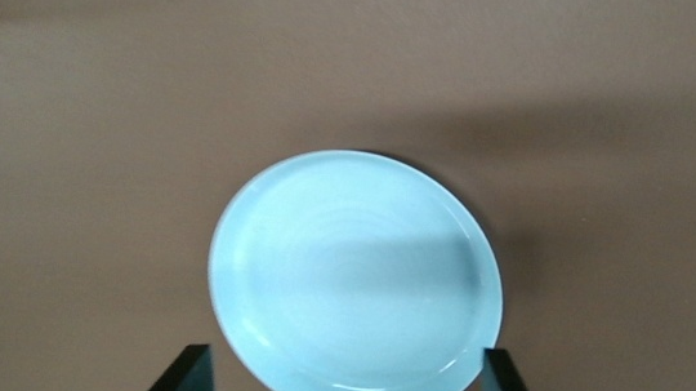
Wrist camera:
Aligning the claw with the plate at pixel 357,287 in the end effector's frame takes 0.005 m to the left and 0.026 m down.
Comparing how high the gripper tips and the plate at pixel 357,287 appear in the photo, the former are lower.
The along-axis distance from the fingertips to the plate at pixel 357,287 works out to 0.158 m.
